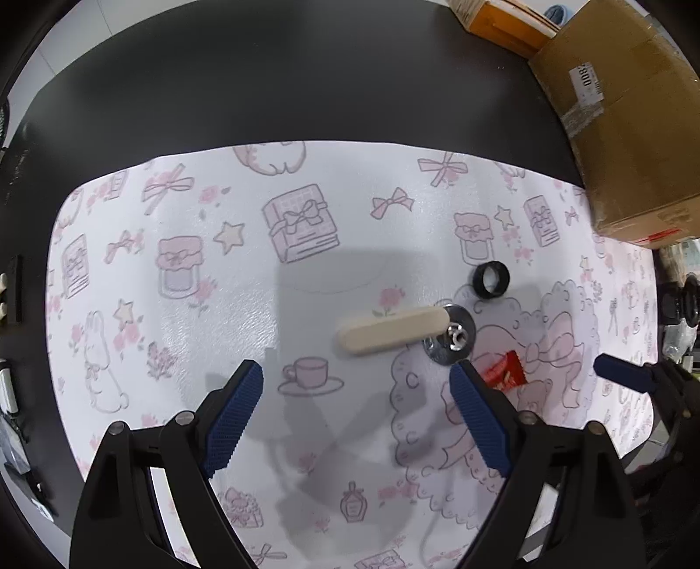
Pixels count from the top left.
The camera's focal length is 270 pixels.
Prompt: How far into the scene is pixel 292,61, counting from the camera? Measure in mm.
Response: Roughly 150 mm.

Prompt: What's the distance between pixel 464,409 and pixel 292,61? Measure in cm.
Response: I get 24.7 cm.

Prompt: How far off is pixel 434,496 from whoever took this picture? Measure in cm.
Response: About 13.7 cm.

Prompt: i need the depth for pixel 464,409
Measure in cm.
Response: Its depth is about 8.4 cm.

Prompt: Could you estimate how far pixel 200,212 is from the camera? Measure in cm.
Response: It's about 13.0 cm away.

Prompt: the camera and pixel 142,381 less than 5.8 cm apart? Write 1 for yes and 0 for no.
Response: 0

